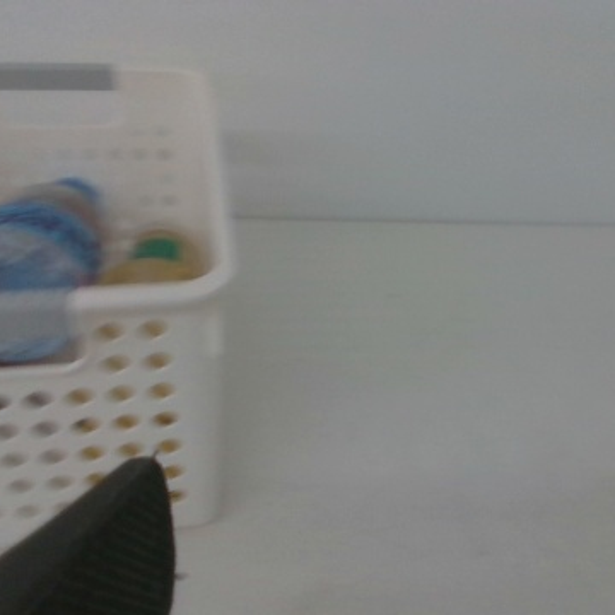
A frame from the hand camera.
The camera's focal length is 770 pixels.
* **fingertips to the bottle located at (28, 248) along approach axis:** 25.8 cm
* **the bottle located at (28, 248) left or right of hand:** left
